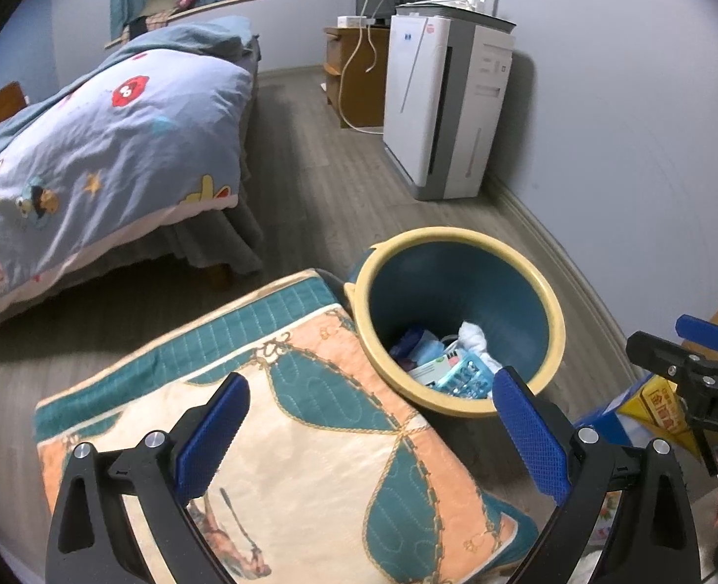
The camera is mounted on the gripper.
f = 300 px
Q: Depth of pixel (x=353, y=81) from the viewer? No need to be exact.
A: 1080 millimetres
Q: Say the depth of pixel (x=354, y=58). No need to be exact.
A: 998 millimetres
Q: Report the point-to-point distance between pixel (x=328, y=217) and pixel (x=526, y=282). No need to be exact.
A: 599 millimetres
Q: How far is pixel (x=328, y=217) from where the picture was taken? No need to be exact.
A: 839 millimetres
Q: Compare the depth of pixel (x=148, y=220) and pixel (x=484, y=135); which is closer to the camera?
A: Pixel (x=148, y=220)
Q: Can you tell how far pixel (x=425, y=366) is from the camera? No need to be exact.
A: 433 millimetres
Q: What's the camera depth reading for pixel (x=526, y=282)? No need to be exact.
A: 370 millimetres
